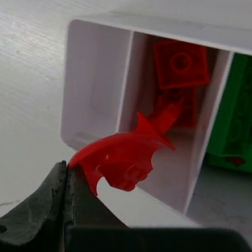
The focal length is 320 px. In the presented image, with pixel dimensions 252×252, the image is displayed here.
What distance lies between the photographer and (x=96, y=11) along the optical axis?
10.43 inches

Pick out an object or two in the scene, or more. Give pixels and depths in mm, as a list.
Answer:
- container (94, 75): 279 mm
- red bricks (180, 65): 223 mm
- spiky red lego (126, 156): 154 mm

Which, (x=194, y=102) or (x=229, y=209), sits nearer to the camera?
(x=229, y=209)

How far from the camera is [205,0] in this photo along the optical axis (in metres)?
0.246

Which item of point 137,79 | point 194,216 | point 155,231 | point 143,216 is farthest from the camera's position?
point 143,216

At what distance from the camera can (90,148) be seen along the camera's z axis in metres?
0.147

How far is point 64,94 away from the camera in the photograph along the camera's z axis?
0.734 feet

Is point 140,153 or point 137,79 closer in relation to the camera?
point 140,153

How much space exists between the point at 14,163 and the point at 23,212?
281 mm

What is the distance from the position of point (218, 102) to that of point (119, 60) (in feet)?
0.444

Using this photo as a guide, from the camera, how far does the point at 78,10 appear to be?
268 mm

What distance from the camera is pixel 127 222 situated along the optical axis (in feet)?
1.106

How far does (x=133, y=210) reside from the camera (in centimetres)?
33.0

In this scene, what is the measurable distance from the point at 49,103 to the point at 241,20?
7.08 inches

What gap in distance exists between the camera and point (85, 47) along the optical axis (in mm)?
234

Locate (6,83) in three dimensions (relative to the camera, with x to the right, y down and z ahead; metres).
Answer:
(-0.121, -0.043, 0.310)

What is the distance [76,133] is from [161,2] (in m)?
0.122

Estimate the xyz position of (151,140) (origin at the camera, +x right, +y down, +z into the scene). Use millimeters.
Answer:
(12, 7, 157)
